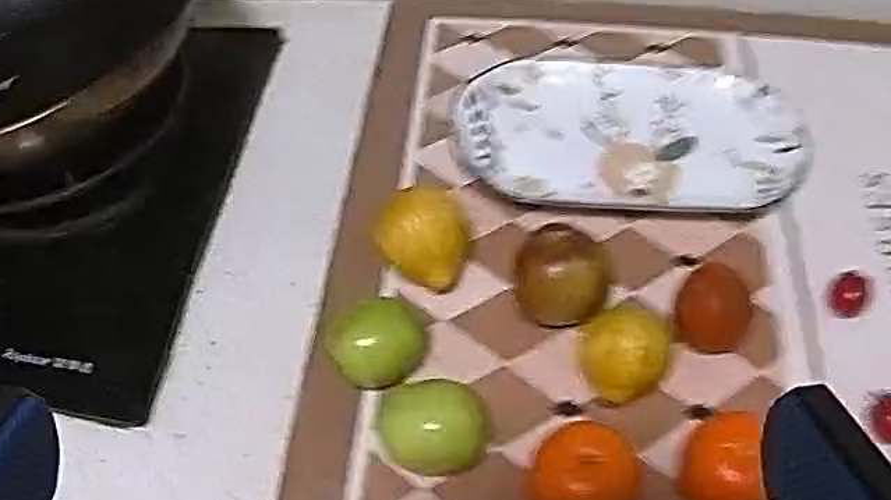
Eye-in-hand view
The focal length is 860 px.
In real life, the one that is shorter in length out of the green fruit @ (374, 341) and the plate @ (544, 128) is the green fruit.
For the black wok to get to the small orange @ (583, 481), it must be dragged across the image to the right.
Considering only the image's vertical axis, the way the black wok lies from the green fruit @ (374, 341) is up.
The horizontal direction the plate @ (544, 128) must move in the image to reach the green fruit @ (374, 341) is left.
